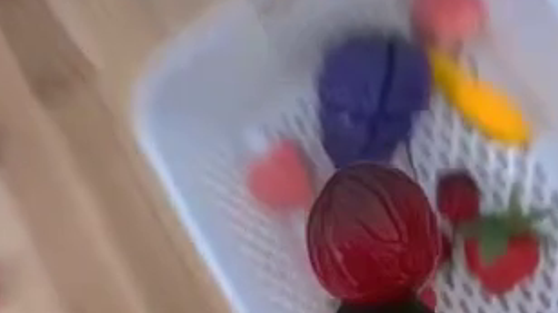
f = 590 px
Pushing the red berry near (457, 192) to the small dark red toy fruit near (374, 230) moves it, in depth from the camera, closer
To sit at the horizontal centre of the frame, the small dark red toy fruit near (374, 230) should move left.
For it to be horizontally centred in the picture, the red berry would have to travel to the left.
